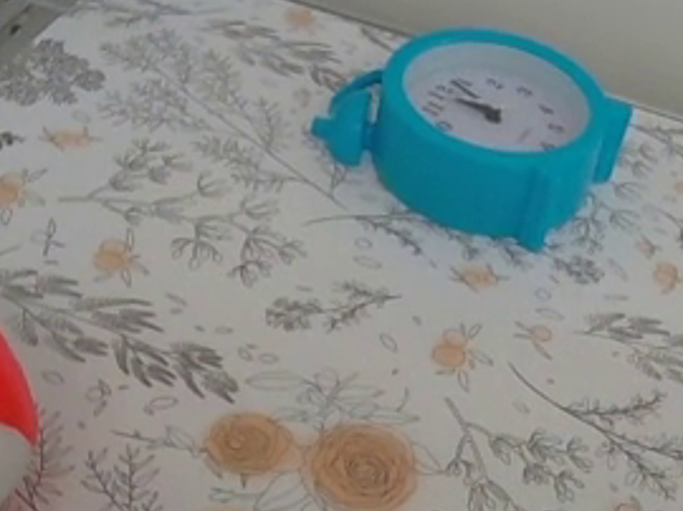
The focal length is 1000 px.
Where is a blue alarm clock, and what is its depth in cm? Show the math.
Position in the image: (489, 130)
Edge pixels: (387, 66), (585, 193)
Apparent span = √((585 − 387)² + (193 − 66)²) = 235 px
True span ≈ 10.6 cm
Depth = focal length × true span ÷ apparent span = 1000 × 10.6 ÷ 235 = 45.1 cm
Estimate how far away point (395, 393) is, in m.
0.380
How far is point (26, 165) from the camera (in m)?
0.420
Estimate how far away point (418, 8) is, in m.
0.588
